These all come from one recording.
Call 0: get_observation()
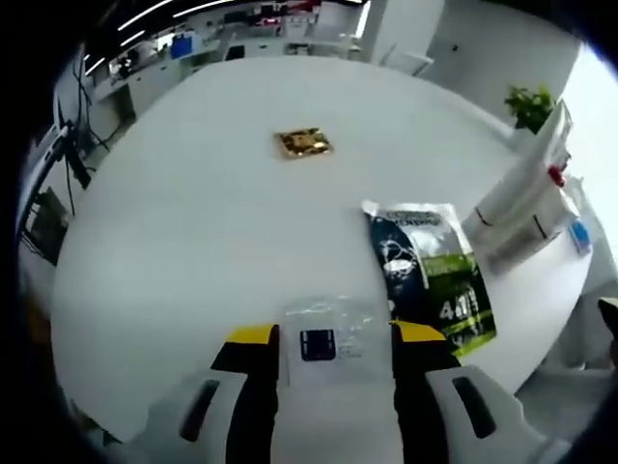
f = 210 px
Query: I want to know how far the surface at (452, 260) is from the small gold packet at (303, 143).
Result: The actual distance between the surface at (452, 260) and the small gold packet at (303, 143) is close to 8.6 in.
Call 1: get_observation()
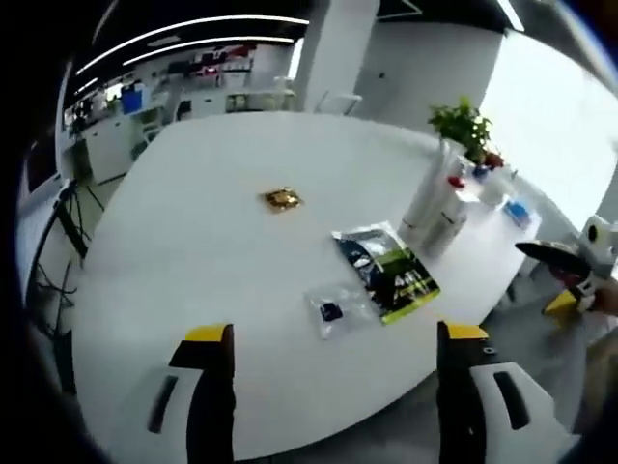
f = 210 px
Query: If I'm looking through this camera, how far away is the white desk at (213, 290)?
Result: The scene depth at the white desk at (213, 290) is 8.4 in.
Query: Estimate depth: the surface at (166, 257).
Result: The depth of the surface at (166, 257) is 8.7 in.
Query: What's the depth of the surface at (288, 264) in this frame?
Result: From the lens, the surface at (288, 264) is about 10.4 in away.
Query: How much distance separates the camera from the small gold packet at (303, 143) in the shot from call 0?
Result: Relative to the camera, the small gold packet at (303, 143) in the shot from call 0 sits at a depth of 9.3 in.
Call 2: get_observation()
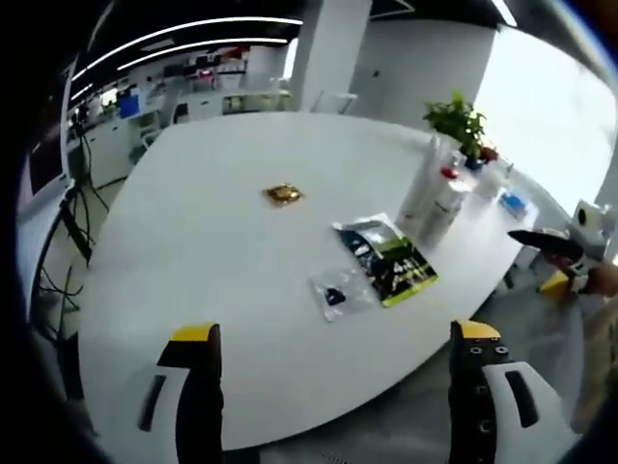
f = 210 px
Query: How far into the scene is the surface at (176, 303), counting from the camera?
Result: Measured from the camera, the surface at (176, 303) is 7.4 in away.
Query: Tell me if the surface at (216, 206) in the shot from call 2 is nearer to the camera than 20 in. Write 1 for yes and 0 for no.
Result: 1
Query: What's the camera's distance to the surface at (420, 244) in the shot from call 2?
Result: The surface at (420, 244) in the shot from call 2 lies at roughly 13.8 in from the camera.
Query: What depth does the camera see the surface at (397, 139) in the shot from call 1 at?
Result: The surface at (397, 139) in the shot from call 1 lies at roughly 36.9 in from the camera.
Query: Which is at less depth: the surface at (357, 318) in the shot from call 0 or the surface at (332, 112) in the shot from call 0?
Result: Looking at the surface at (357, 318) in the shot from call 0 and the surface at (332, 112) in the shot from call 0, the camera sits closer to the surface at (357, 318) in the shot from call 0.
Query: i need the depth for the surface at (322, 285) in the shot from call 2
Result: The distance between the lens and the surface at (322, 285) in the shot from call 2 is 10.0 in.
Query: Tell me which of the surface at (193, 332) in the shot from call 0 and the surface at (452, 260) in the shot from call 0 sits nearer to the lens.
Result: Looking at the surface at (193, 332) in the shot from call 0 and the surface at (452, 260) in the shot from call 0, the camera sits closer to the surface at (193, 332) in the shot from call 0.
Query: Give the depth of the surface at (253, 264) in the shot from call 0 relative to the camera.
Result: Looking through the camera, the surface at (253, 264) in the shot from call 0 is about 5.9 in away.
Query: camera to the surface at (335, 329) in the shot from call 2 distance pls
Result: The scene depth at the surface at (335, 329) in the shot from call 2 is 8.5 in.
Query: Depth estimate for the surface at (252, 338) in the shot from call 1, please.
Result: The scene depth at the surface at (252, 338) in the shot from call 1 is 7.3 in.
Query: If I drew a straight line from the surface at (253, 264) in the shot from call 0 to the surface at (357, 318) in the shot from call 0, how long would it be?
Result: distance from the surface at (253, 264) in the shot from call 0 to the surface at (357, 318) in the shot from call 0 is roughly 3.5 in
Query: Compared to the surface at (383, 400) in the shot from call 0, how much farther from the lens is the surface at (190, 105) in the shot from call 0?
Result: Relative to the surface at (383, 400) in the shot from call 0, the surface at (190, 105) in the shot from call 0 is further back by 7.2 in.
